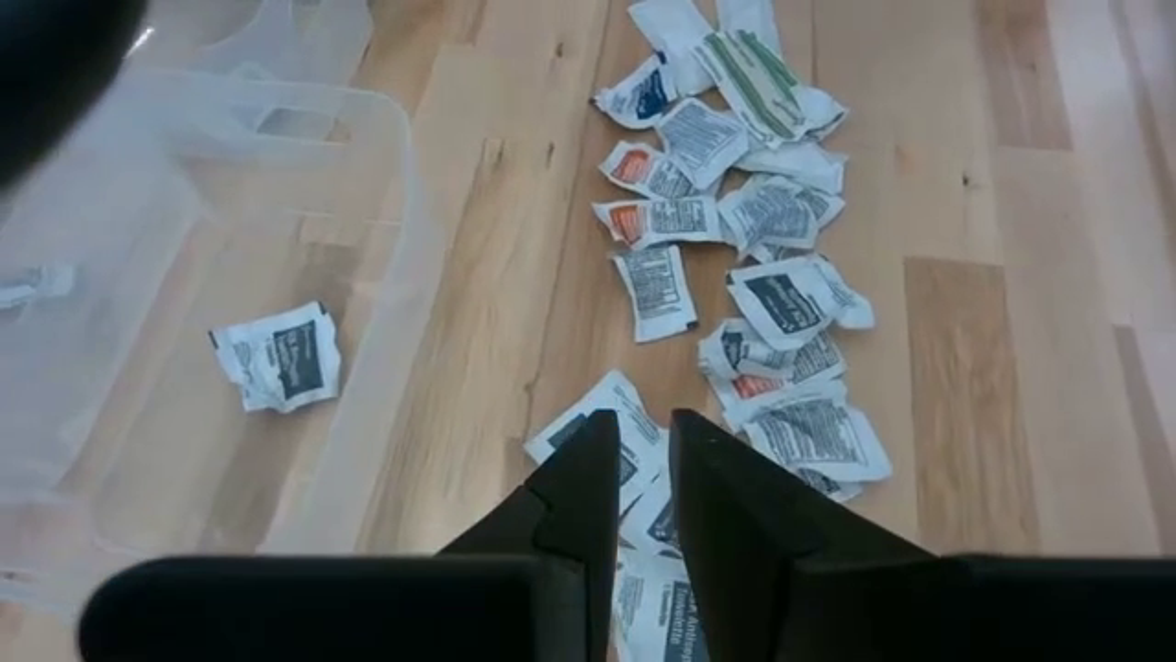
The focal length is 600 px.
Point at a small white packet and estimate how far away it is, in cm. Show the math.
Pixel: (280, 359)
Opposite edges: (229, 377), (335, 347)
Span in the image = sqrt((335 - 229)**2 + (377 - 347)**2) = 110 px
Actual span ~ 4.8 cm
Distance from the camera = focal length * actual span / span in the image = 600 * 4.8 / 110 = 26.2 cm
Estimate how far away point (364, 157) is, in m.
0.327
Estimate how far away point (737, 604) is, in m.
0.072
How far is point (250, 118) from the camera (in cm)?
29.9
